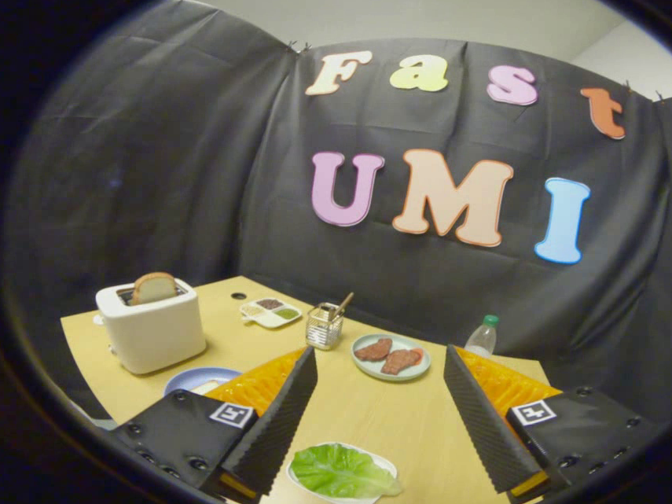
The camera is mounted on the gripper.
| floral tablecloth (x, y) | No floral tablecloth in this image. |
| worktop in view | Yes. |
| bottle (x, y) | (482, 337) |
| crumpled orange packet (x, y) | Not in frame. |
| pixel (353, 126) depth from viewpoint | 910 millimeters. |
